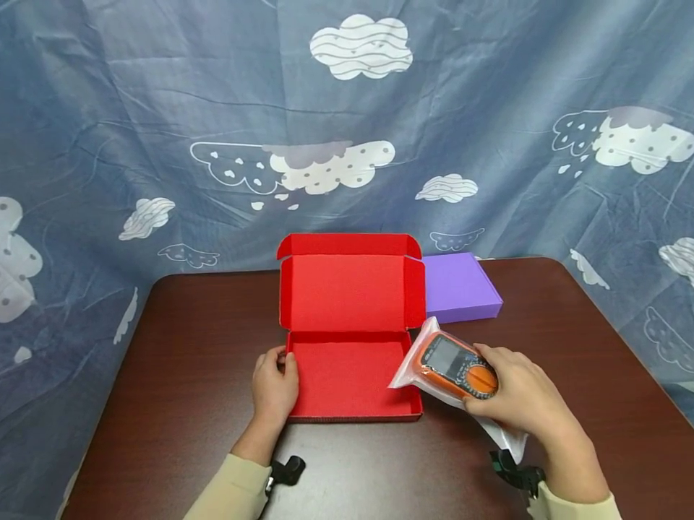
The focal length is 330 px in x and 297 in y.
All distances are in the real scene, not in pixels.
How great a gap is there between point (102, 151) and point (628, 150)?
93.8 centimetres

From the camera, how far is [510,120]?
1.990ft

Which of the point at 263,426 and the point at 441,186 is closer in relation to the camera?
the point at 263,426

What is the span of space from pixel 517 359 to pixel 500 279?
437 millimetres

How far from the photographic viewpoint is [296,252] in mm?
654

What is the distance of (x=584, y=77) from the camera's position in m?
0.55

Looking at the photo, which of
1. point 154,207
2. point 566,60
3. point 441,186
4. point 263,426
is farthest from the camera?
point 441,186

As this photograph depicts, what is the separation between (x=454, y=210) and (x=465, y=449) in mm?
507

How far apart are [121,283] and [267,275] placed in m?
0.30

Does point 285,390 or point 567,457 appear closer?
point 567,457

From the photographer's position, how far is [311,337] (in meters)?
0.66

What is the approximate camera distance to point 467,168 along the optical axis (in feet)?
2.25

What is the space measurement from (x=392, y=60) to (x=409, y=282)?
0.40 metres

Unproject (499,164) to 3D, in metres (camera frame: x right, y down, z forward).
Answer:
(0.296, -0.207, 0.655)

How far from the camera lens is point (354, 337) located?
0.66 meters

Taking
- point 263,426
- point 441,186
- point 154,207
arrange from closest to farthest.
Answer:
point 263,426 → point 154,207 → point 441,186

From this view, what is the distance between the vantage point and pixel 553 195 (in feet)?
2.42

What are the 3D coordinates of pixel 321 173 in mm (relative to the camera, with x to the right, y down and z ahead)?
(-42, -162, 563)

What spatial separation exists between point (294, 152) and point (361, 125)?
0.355 feet

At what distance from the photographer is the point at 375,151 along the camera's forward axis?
1.800 ft

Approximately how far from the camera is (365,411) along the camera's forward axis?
569 mm

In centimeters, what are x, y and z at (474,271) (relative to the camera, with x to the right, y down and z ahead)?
(28.2, 2.8, 74.3)
